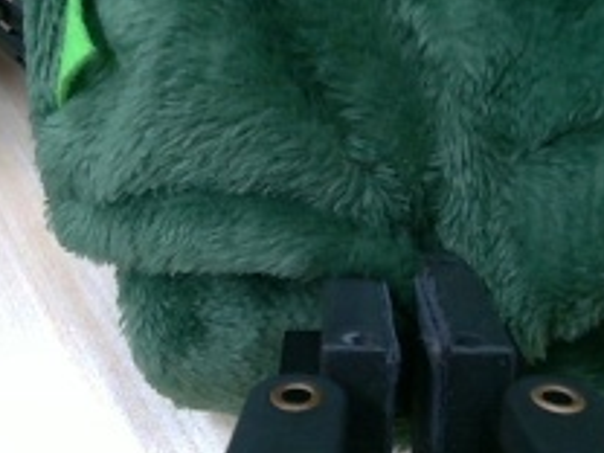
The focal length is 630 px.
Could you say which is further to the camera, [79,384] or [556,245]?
[79,384]

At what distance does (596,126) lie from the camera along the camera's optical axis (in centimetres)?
10.7

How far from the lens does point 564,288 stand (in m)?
0.087

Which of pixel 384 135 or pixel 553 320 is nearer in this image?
pixel 553 320

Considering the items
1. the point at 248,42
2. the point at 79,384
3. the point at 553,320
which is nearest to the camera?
the point at 553,320

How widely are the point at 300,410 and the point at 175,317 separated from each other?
1.41 inches

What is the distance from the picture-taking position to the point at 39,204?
178 millimetres

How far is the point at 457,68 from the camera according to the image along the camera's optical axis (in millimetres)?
110

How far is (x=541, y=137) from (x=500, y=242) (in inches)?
1.10

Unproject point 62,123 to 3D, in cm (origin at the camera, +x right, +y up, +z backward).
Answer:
(-3.7, 1.6, -9.9)

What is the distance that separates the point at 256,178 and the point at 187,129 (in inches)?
0.56

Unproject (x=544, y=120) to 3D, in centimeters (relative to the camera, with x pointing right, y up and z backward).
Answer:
(4.2, 1.8, -10.8)

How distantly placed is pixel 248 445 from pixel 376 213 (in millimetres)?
44

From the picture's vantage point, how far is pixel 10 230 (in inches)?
6.89

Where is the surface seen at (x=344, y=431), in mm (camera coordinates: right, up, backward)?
(4, -21, -64)

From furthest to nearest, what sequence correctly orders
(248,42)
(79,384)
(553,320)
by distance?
(79,384)
(248,42)
(553,320)

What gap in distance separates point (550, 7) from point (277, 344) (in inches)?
2.95

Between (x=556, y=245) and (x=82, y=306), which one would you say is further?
(x=82, y=306)

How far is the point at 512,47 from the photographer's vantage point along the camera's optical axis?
110mm

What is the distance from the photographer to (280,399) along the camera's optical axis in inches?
2.73

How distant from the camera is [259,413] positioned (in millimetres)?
66

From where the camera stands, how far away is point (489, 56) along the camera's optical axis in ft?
0.360

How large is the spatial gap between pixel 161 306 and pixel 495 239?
51 millimetres
